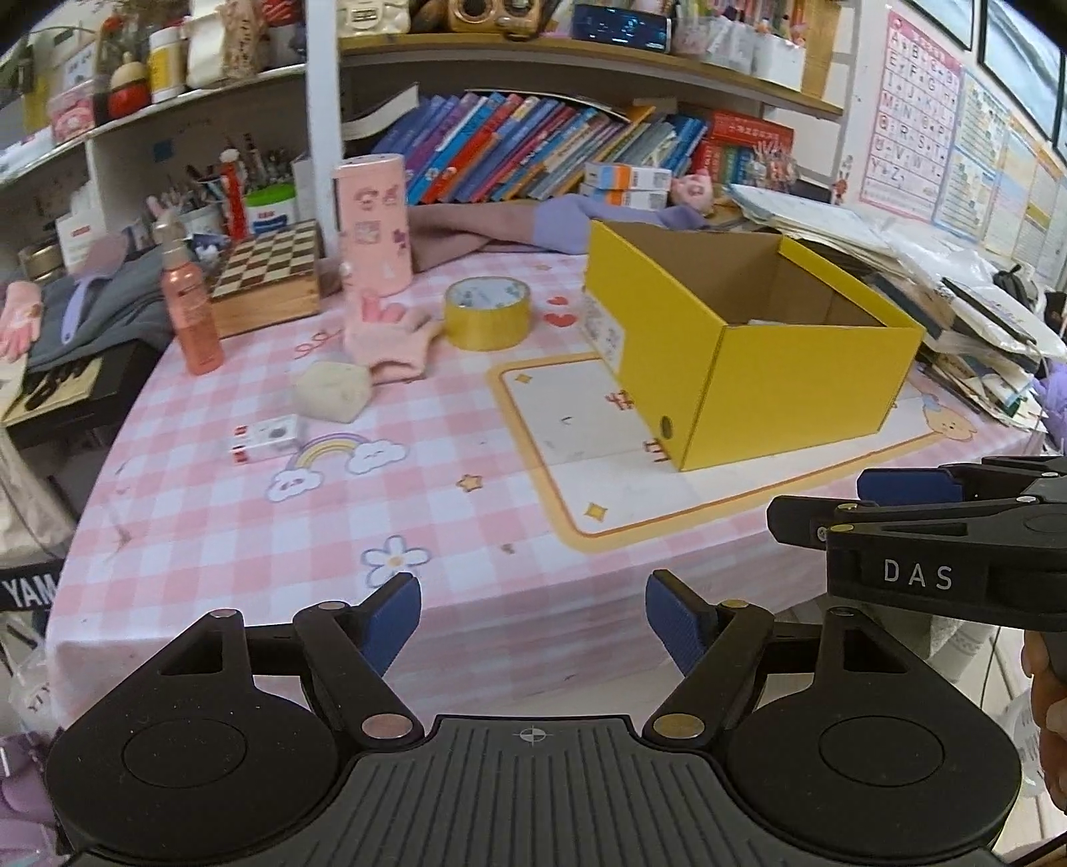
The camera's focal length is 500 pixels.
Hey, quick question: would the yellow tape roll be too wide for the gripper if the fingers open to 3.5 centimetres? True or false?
true
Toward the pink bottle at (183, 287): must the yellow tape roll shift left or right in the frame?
left
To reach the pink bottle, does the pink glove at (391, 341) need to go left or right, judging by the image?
left
